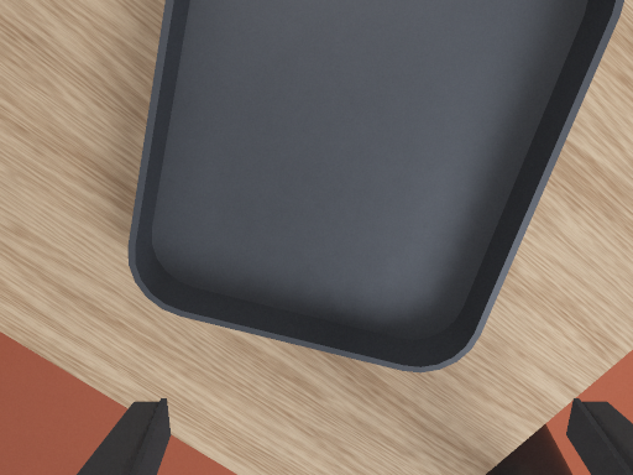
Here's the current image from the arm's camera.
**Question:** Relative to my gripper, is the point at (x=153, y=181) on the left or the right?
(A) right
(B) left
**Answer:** B

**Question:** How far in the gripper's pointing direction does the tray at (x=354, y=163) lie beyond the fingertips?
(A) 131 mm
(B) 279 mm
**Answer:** B

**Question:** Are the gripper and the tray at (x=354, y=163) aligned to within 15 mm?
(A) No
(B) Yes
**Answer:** A

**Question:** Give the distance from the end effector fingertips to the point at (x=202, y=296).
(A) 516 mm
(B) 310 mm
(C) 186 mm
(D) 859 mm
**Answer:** B

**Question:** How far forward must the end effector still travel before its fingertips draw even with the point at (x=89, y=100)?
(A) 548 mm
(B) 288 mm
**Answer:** B

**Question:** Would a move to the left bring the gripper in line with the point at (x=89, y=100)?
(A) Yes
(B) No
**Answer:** A

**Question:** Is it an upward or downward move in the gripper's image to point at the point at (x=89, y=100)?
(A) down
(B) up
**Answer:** B

